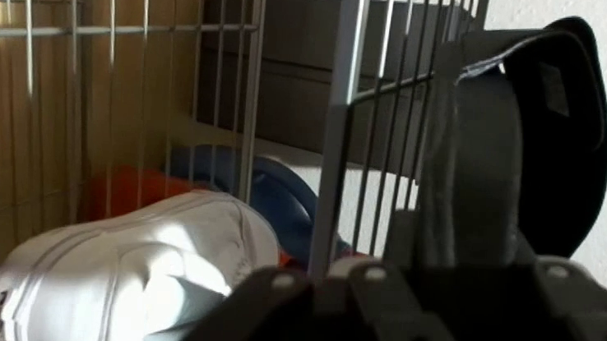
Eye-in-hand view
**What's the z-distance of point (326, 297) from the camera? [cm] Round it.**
The depth is 13 cm.

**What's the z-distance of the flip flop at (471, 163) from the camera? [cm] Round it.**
The depth is 14 cm.

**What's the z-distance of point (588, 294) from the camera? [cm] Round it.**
The depth is 12 cm.

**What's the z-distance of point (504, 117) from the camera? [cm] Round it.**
The depth is 15 cm.

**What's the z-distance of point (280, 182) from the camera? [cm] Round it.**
The depth is 81 cm.

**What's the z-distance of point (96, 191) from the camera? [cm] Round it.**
The depth is 72 cm.

